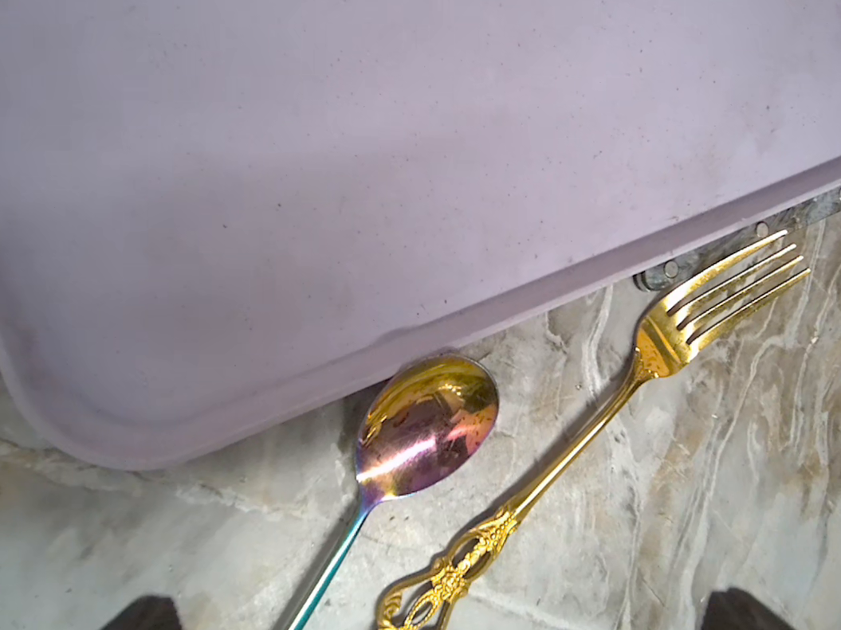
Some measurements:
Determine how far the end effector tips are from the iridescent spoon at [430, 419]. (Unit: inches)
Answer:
Something like 2.9in.
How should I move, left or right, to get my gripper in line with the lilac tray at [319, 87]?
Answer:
From what I can see, left.
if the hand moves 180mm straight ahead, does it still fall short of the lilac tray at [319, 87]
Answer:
No.
